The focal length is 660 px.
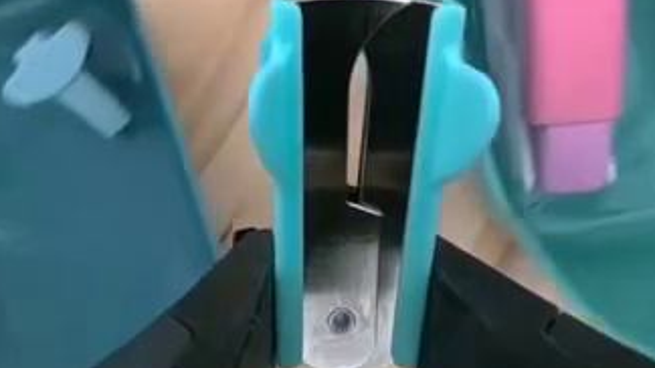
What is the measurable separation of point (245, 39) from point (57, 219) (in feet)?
0.369

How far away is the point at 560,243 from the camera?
0.911ft

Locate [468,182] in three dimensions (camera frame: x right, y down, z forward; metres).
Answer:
(0.060, -0.001, 0.287)

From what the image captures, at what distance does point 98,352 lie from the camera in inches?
10.89

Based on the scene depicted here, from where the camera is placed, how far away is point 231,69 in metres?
0.283

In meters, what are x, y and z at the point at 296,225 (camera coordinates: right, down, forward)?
(-0.004, 0.005, 0.088)

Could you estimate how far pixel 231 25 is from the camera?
283 mm

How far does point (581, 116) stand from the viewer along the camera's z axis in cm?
23.2

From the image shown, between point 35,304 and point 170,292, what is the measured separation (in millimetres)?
58

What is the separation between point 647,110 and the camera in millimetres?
285

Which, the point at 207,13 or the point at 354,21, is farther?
the point at 207,13

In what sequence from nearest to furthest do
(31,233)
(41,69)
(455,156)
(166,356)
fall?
(166,356) → (455,156) → (41,69) → (31,233)

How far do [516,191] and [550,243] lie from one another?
0.037 m

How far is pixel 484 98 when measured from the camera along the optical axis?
83mm

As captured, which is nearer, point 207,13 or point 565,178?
point 565,178

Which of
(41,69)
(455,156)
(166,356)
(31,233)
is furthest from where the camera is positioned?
(31,233)

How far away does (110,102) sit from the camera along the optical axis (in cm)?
26.0

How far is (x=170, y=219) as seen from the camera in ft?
0.913

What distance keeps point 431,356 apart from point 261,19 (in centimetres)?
21.7

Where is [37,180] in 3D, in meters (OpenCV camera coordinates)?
(-0.125, -0.001, 0.275)

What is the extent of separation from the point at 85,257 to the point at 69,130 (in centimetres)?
5.5

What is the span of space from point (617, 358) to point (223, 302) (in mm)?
43
